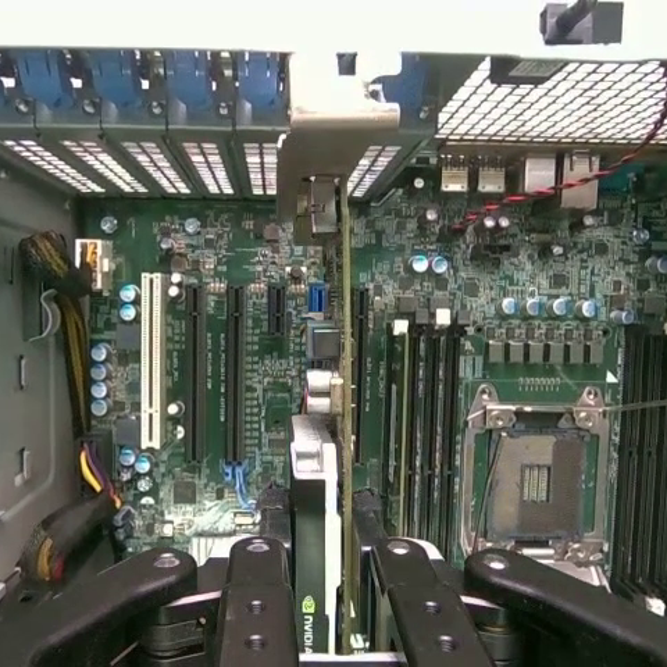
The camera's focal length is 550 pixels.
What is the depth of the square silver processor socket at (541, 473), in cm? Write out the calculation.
Physical size ≈ 7.8 cm
Opposite edges: (462, 471), (607, 475)
Apparent size = √((607 - 462)² + (475 - 471)²) = 145 px
Depth = focal length × physical size / apparent size = 550 × 7.8 / 145 = 29.6 cm
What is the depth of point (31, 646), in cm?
7.5
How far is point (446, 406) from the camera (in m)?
0.281
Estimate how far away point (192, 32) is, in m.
0.126
